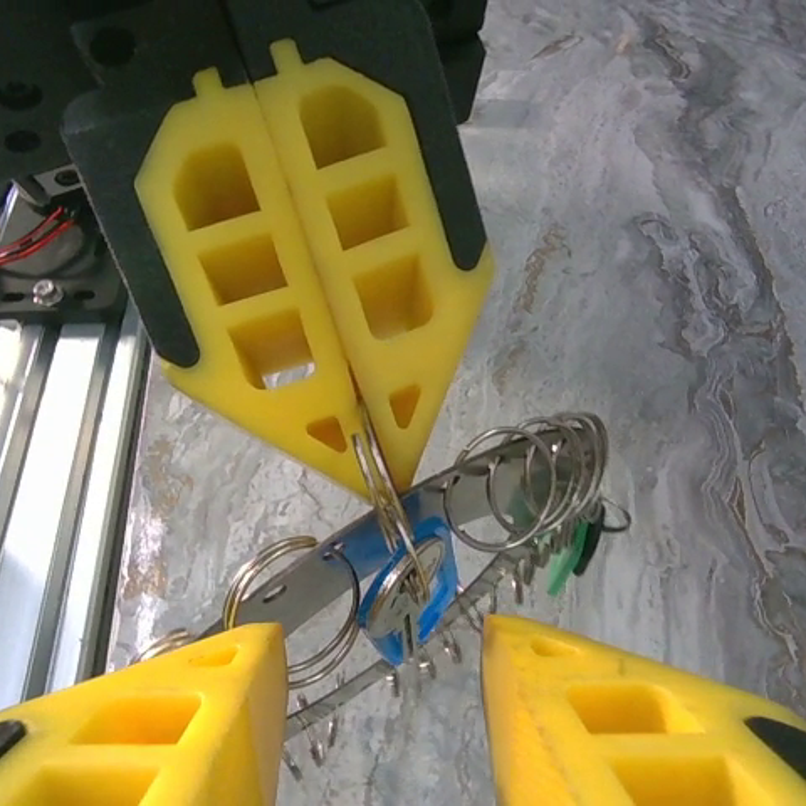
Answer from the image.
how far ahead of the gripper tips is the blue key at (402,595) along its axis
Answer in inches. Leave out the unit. 0.9
